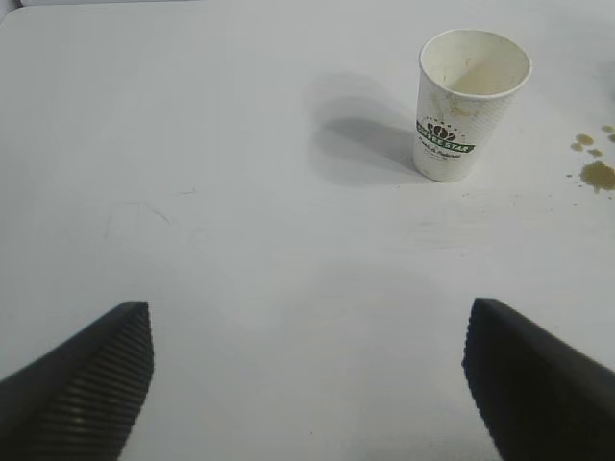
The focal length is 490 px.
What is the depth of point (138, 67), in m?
0.568
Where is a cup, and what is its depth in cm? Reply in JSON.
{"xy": [473, 69], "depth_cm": 42.3}
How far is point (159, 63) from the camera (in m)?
0.572
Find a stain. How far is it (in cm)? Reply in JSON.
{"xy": [597, 175], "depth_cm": 46.4}
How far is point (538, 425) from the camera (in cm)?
9.1
